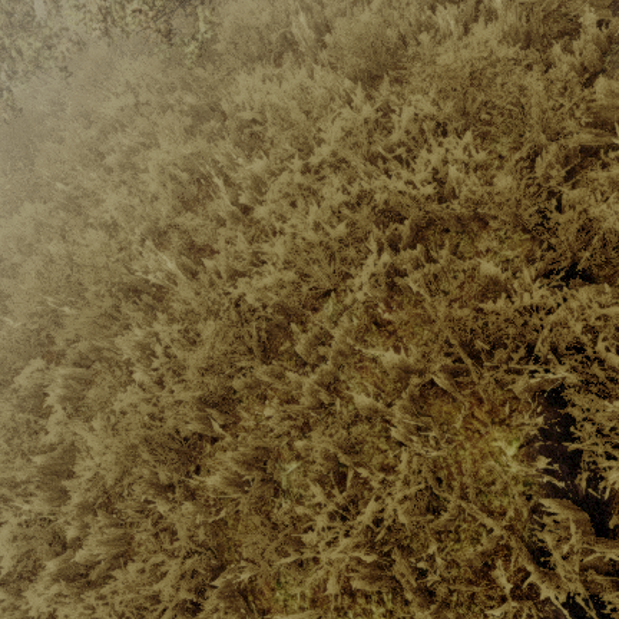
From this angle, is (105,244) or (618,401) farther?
(105,244)

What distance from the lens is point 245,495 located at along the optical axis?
116 inches

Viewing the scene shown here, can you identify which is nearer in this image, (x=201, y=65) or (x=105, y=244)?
(x=105, y=244)

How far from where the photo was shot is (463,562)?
7.77ft

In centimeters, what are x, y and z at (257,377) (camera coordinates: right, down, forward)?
(-38, 48, 328)

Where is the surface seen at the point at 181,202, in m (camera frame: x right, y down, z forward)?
(-1.35, -1.13, 4.77)

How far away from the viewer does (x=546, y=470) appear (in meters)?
2.55

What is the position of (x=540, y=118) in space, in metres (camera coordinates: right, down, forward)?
(1.53, -1.27, 3.05)

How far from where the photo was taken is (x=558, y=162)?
3.07 m

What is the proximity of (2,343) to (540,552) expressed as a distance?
5.05 m

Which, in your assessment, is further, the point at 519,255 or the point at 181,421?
the point at 181,421

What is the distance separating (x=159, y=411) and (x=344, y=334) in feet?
5.41

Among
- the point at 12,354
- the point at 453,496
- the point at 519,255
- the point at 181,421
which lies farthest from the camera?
the point at 12,354

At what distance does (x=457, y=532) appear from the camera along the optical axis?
8.59 ft

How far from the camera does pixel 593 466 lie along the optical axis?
2.39 meters

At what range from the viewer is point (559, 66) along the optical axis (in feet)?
10.3

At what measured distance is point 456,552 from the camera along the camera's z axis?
8.48ft

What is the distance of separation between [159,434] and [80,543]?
128cm

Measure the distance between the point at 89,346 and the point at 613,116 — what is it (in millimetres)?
4636

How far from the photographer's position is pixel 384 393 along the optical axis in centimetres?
312

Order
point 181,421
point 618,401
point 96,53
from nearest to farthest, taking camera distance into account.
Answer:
point 618,401, point 181,421, point 96,53

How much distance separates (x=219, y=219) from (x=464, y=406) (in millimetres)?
2844

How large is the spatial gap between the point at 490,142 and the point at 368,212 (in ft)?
3.78
